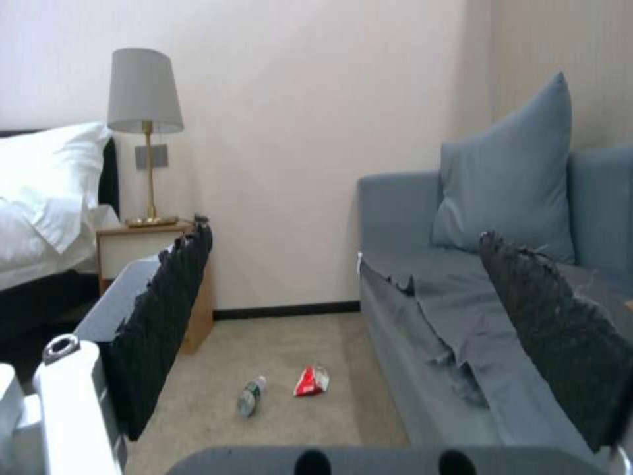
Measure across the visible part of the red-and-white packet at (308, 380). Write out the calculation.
Real span ≈ 11.3 cm
Edges: (298, 382), (328, 377)
Span in pixels = sqrt((328 - 298)^2 + (382 - 377)^2) = 30 px
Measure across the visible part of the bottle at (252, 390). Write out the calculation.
Real span ≈ 14.0 cm
Edges: (241, 414), (260, 375)
Span in pixels = sqrt((260 - 241)^2 + (414 - 375)^2) = 43 px
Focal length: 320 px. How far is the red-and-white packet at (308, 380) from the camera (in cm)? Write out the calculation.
Depth = focal length * real span / span in pixels = 320 * 11.3 / 30 = 120.5 cm
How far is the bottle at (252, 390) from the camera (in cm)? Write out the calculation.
Depth = focal length * real span / span in pixels = 320 * 14.0 / 43 = 104.2 cm
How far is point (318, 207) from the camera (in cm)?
182.1
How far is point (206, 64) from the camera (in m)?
1.749
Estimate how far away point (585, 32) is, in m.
1.124
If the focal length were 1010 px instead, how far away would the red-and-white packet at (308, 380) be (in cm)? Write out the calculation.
Depth = focal length * real span / span in pixels = 1010 * 11.3 / 30 = 380.4 cm
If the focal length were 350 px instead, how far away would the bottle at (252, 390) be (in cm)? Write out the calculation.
Depth = focal length * real span / span in pixels = 350 * 14.0 / 43 = 114.0 cm
